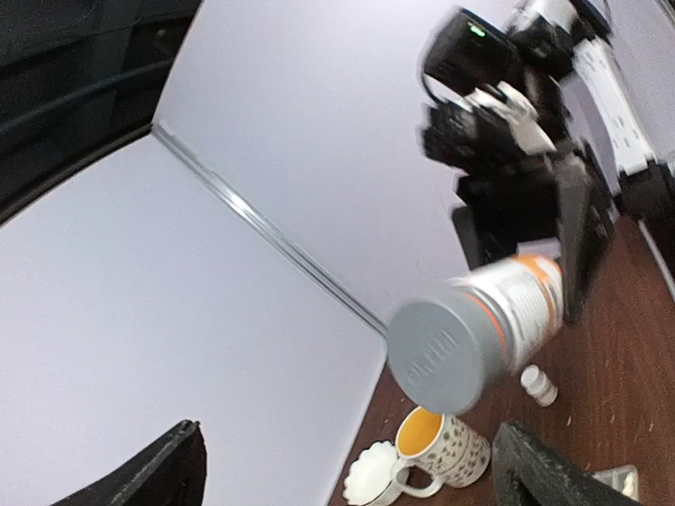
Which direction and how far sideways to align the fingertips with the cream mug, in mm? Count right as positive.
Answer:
106
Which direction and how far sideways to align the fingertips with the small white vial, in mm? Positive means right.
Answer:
245
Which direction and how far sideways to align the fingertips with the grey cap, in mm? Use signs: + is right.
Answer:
35
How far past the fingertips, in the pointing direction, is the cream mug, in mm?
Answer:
207
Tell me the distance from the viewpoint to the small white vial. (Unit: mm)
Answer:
408
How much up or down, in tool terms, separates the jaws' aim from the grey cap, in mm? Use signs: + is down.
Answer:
-5
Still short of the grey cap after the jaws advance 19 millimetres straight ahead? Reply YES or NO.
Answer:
YES
